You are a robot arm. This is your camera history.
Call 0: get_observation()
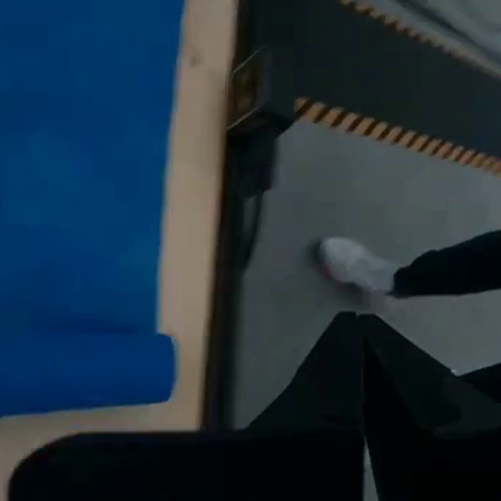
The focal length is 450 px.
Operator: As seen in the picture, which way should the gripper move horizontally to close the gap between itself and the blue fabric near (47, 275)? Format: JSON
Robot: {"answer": "left"}
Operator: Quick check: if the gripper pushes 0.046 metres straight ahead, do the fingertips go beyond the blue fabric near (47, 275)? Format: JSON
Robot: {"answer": false}
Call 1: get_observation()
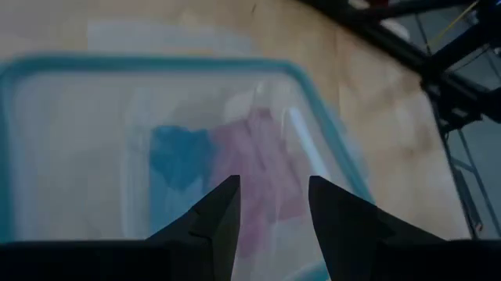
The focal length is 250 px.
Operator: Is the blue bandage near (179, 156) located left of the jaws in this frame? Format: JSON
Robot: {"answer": true}
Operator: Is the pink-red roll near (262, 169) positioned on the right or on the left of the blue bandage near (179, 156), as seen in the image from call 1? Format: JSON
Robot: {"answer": "right"}
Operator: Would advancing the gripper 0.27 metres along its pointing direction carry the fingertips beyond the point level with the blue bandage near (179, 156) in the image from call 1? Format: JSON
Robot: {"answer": true}
